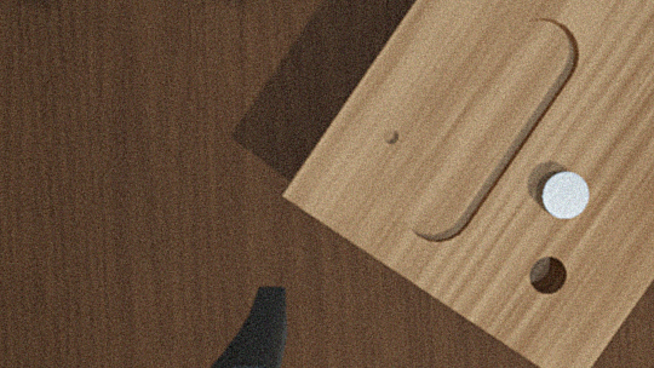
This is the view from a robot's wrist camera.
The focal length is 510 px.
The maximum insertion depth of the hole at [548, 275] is 0.8 inches.
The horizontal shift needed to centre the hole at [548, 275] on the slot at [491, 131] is 3.2 inches.
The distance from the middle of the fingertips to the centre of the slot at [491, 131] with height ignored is 2.4 inches.
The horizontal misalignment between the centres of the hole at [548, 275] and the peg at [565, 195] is 1.7 inches.
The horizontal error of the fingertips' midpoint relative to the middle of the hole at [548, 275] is 3.6 inches.
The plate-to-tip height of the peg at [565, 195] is 0.4 inches.
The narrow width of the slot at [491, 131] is 1.5 inches.
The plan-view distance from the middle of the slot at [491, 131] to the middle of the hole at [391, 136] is 2.0 inches.
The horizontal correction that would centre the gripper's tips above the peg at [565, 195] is 3.4 inches.
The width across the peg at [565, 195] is 0.9 inches.
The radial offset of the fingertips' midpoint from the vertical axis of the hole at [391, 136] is 1.3 inches.
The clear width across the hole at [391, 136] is 0.3 inches.
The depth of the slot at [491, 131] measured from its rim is 0.2 inches.
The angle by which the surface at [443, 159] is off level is 0°.
